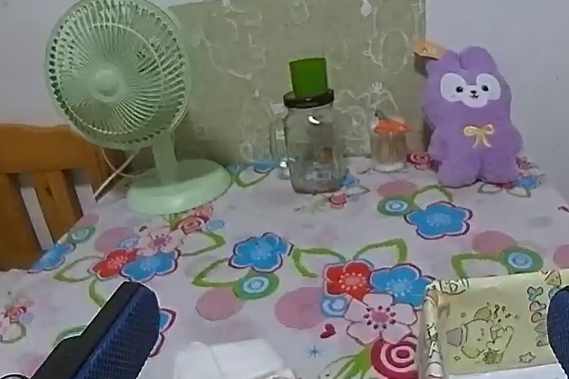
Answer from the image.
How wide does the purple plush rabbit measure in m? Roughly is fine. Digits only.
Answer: 0.12
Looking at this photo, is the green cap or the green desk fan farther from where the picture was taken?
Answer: green cap
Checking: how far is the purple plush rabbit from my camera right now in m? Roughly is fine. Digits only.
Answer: 0.64
